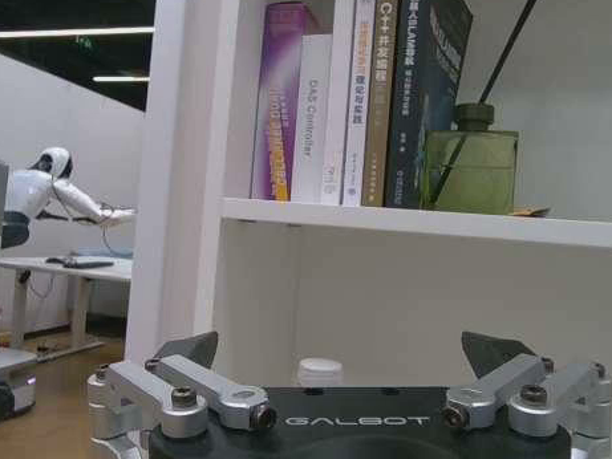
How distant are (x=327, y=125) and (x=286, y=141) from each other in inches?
1.81

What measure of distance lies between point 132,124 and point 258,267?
4.834 meters

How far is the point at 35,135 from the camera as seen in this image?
4.048 meters

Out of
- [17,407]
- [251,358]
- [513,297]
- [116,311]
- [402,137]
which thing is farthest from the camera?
[116,311]

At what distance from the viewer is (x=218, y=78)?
47.4cm

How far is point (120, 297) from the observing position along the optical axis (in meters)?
4.424

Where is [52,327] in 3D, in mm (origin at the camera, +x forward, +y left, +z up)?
(4190, 2021, -776)

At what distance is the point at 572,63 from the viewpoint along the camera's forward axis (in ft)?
1.980

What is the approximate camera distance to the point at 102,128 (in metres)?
4.666

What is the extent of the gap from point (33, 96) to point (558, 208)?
4.314m

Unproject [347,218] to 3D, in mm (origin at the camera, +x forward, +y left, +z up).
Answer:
(434, -34, 10)

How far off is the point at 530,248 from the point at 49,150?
9.442ft

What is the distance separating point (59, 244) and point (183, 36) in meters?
3.840

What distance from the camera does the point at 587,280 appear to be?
59.5 centimetres

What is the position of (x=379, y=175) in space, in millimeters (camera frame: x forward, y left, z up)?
(480, -67, 50)

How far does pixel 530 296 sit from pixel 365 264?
7.87 inches

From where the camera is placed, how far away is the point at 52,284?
4039mm

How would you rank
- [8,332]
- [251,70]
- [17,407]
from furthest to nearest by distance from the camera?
[8,332]
[17,407]
[251,70]

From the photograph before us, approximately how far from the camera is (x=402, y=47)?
1.563ft

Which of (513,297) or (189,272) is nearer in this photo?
(513,297)

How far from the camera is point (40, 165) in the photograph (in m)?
2.872

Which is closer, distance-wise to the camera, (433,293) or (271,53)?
(271,53)

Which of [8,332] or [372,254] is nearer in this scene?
[372,254]
